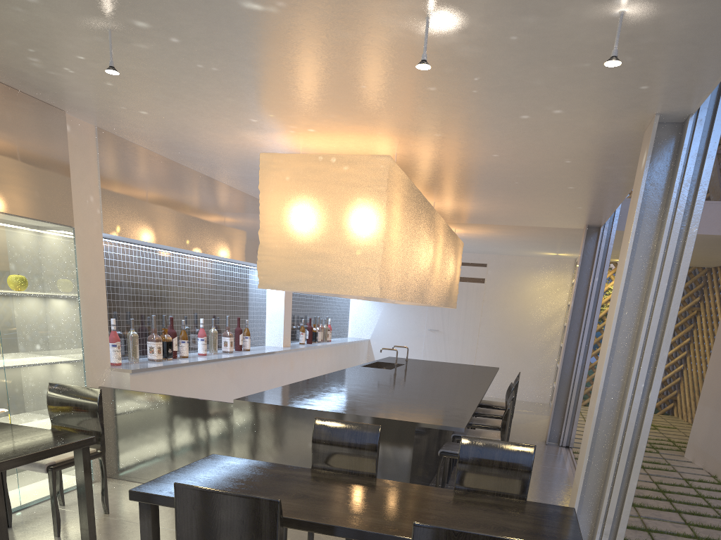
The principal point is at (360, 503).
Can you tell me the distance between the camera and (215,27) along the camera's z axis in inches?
46.0

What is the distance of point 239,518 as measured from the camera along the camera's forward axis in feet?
3.15

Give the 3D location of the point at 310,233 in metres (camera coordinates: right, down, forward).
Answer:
(-0.16, -0.89, 1.92)

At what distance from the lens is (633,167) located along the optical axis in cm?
195

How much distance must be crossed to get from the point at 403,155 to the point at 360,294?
1.80 feet

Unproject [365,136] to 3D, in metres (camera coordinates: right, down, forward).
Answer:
(0.01, -1.16, 1.84)

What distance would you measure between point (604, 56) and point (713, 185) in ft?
10.3

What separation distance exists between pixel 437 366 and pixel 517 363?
5.56 ft

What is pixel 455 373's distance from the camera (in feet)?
11.7

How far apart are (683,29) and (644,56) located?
0.12m

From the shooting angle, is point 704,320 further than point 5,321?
Yes

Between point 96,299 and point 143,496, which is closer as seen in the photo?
point 143,496

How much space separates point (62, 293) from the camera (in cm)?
193

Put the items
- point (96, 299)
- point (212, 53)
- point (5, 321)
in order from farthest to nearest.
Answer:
1. point (96, 299)
2. point (5, 321)
3. point (212, 53)

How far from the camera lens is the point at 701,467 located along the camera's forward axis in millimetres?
3259

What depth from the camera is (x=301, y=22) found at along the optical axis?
112cm

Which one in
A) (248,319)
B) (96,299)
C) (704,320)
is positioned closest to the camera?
(96,299)

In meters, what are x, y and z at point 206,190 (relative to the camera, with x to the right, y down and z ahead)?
(-0.71, -1.44, 2.66)

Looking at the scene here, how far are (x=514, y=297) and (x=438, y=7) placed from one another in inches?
172

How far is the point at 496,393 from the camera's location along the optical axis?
5.39 meters

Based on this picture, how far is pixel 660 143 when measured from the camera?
151cm

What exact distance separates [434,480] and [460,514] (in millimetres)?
1397

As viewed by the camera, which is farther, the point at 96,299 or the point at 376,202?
the point at 96,299
